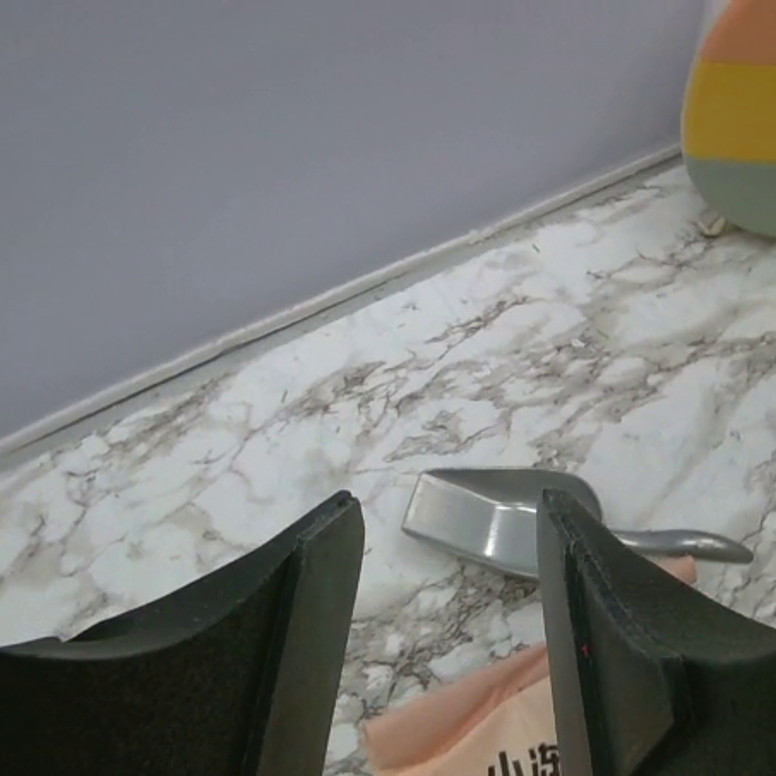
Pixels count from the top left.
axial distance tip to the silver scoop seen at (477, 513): 0.183 m
